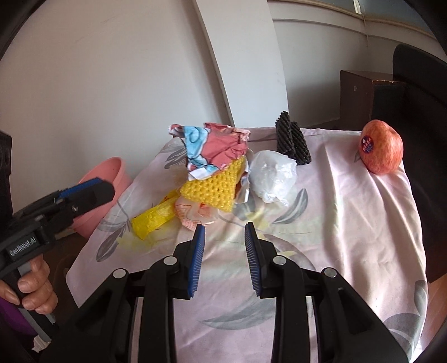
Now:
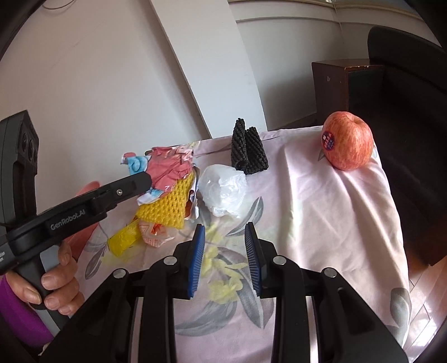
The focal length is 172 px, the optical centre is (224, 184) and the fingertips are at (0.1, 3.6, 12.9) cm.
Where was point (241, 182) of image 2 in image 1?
[293, 171]
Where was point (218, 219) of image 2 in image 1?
[263, 206]
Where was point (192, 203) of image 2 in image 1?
[242, 186]
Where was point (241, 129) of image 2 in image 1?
[287, 121]
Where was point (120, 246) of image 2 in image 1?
[146, 227]
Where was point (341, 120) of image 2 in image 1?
[380, 128]
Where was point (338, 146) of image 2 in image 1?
[376, 151]
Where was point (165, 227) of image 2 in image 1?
[210, 209]
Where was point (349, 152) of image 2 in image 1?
[384, 158]
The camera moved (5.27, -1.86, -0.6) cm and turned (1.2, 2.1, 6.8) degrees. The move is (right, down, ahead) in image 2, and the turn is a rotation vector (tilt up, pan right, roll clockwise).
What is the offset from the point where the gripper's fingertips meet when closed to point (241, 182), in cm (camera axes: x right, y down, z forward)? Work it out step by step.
Same point in image 1: (293, 171)
Lens distortion: too large to triangulate
Depth by eye ~ 19.7 cm
Right of the camera = (x - centre x) * depth / focal length = (241 - 224) * 19.7 / 172 = 1.9 cm
Down from the camera = (y - centre y) * depth / focal length = (182 - 184) * 19.7 / 172 = -0.2 cm
From the fingertips = (right, down, depth) - fingertips = (1.9, -0.2, 19.7) - (0.1, 3.6, 12.9) = (1.8, -3.8, 6.8) cm
Between the fingers? no
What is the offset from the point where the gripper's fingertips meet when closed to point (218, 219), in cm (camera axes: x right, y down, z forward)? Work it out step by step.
Same point in image 1: (263, 206)
Lens distortion: small
Without the rotation = (263, 206) rotated by (-1.2, -2.1, -6.8) degrees = (259, 205)
Parallax in x = 259 - 218 = 41 px
Pixels from centre = 259 - 224 = 35 px
Depth = (focal length * move right - pixels from centre * move ahead) / parallax = (172 * 5.27 - 35 * (-0.6)) / 41 = (906.44 - (-21)) / 41 = 927.44 / 41 = 22.6 cm
Right of the camera = (x - centre x) * depth / focal length = (218 - 224) * 22.6 / 172 = -0.8 cm
Down from the camera = (y - centre y) * depth / focal length = (219 - 184) * 22.6 / 172 = 4.6 cm
From the fingertips = (right, down, depth) - fingertips = (-0.8, 4.6, 22.6) - (0.1, 3.6, 12.9) = (-0.9, 1.0, 9.7) cm
Between the fingers? no
